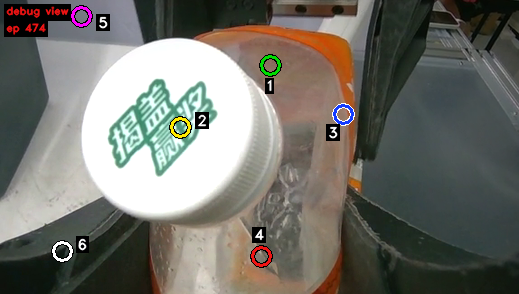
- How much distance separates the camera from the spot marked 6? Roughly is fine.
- About 7 centimeters from the camera.
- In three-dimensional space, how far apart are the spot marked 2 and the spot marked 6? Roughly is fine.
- Roughly 3 centimeters in a straight line.
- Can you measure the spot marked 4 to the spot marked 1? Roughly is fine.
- Roughly 5 centimeters.
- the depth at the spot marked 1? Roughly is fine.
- Approximately 11 centimeters.
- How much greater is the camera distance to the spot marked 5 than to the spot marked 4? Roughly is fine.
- by 67 centimeters
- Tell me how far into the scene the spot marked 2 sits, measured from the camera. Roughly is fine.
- Around 7 centimeters.
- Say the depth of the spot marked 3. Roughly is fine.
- I'd say 11 centimeters.
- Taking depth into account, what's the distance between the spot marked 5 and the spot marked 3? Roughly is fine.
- About 80 centimeters, straight-line.
